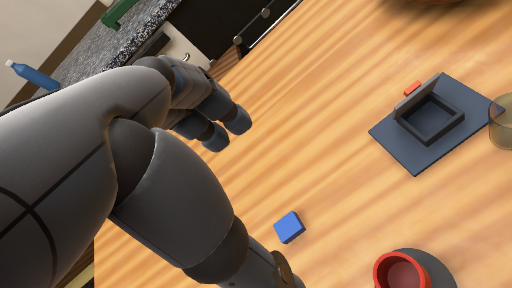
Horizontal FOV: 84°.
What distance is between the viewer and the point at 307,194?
0.619 meters

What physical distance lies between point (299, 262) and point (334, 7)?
69.2 centimetres

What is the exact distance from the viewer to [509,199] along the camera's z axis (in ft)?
1.406

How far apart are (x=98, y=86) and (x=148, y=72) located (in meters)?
0.024

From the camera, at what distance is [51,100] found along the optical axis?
64mm

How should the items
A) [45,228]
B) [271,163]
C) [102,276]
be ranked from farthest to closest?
[102,276], [271,163], [45,228]

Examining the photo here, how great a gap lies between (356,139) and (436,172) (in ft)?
0.529

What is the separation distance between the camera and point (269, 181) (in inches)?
27.19

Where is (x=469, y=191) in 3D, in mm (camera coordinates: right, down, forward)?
(345, 77, 460)

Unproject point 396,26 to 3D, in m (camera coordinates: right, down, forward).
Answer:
(0.332, -0.278, 0.674)

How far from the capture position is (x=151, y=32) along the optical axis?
1.316 meters

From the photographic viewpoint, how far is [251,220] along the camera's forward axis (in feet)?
2.205

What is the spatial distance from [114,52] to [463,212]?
1445mm

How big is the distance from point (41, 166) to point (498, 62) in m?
0.685

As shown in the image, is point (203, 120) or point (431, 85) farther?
point (431, 85)

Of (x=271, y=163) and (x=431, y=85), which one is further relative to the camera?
(x=271, y=163)

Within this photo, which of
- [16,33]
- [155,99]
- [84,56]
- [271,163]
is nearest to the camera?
[155,99]

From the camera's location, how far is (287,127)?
28.76 inches

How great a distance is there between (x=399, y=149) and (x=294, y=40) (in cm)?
47.9

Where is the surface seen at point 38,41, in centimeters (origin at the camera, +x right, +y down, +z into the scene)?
(-154.9, -73.0, 203.1)

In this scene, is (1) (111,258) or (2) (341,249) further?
(1) (111,258)

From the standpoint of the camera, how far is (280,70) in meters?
0.837

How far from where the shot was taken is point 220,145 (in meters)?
0.182
